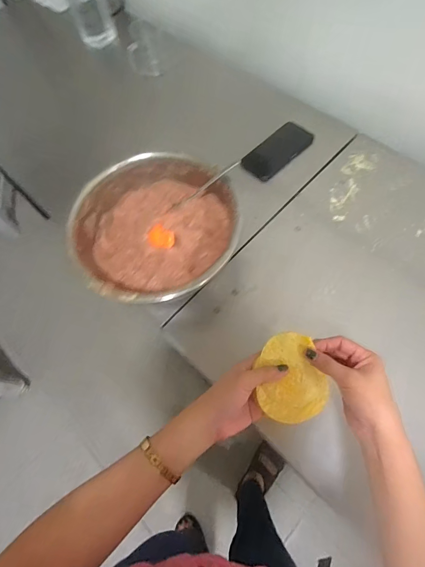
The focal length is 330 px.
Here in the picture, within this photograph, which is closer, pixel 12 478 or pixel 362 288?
pixel 362 288

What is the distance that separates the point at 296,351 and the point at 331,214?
0.345 metres

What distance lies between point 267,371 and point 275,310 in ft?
0.673

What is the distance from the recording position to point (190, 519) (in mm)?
1131

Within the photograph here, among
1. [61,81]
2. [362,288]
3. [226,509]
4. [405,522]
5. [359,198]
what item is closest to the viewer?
[405,522]

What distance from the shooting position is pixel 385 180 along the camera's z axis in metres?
0.660

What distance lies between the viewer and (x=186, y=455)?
1.215 feet

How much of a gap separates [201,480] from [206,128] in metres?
1.155

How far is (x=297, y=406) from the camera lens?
1.293 ft

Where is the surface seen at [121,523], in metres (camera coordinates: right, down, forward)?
(-0.087, 0.230, 0.337)

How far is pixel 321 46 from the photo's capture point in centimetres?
73.4

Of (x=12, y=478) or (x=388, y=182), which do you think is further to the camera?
(x=12, y=478)

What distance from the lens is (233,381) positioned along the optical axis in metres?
0.391

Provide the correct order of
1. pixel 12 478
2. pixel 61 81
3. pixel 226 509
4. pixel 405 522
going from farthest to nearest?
1. pixel 61 81
2. pixel 12 478
3. pixel 226 509
4. pixel 405 522

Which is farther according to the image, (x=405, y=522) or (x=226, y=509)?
(x=226, y=509)

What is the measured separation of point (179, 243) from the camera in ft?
1.733

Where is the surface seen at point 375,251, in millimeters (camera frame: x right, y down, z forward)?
(296, -60, 603)

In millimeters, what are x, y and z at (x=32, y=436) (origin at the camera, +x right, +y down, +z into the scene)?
(-705, 594, 1351)

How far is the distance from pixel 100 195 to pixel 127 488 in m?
0.452

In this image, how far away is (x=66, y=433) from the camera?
1.372 meters

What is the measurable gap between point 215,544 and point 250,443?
0.992 ft

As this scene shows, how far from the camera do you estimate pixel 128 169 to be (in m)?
0.601

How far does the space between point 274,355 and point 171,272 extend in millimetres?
217
